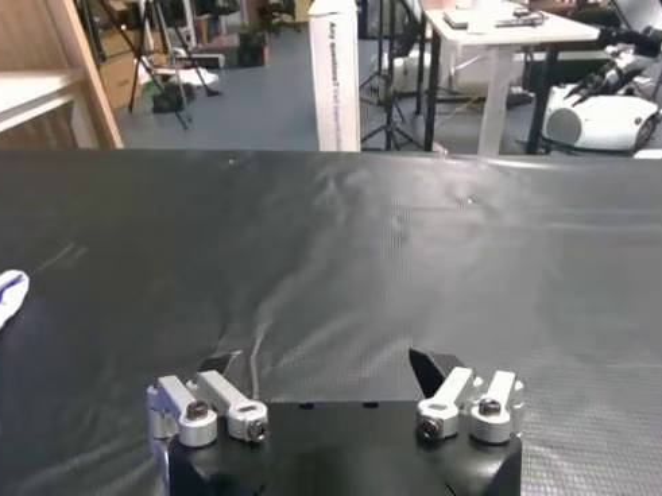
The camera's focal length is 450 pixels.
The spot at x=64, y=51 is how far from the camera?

1.40 m

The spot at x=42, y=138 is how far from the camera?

1.55 m

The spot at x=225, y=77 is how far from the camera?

4.56 m

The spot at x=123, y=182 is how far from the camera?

0.52 m

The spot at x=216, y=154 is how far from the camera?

0.58 m

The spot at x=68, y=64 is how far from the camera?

1.41 m

